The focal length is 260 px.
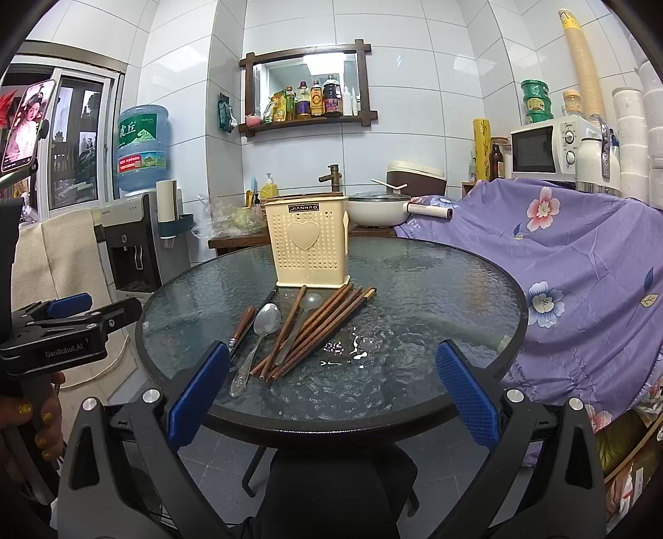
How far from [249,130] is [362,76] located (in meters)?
0.705

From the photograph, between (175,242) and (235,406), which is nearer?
(235,406)

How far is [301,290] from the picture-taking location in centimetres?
43.1

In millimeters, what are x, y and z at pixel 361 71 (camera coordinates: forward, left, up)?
(1103, -166, 1087)

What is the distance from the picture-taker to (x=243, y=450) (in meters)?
0.745

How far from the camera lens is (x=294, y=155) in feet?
4.313

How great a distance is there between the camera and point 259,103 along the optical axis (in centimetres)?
123.9

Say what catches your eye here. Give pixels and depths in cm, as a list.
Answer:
- metal spoon (262, 331): 31.0 cm
- upright cream utensil holder (309, 245): 42.9 cm

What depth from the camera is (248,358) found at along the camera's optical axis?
0.262 meters

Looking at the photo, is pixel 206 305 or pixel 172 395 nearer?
pixel 172 395

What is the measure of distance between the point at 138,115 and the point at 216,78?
443 mm

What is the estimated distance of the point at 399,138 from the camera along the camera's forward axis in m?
1.244

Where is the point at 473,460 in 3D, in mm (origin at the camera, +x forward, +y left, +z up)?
(595, -498, -674)

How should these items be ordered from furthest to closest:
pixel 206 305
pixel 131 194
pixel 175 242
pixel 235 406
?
pixel 175 242, pixel 131 194, pixel 206 305, pixel 235 406

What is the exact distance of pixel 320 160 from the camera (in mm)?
1317

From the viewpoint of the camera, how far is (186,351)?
272mm

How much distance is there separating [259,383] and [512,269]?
70.6 centimetres

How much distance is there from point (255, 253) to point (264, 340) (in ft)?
1.583
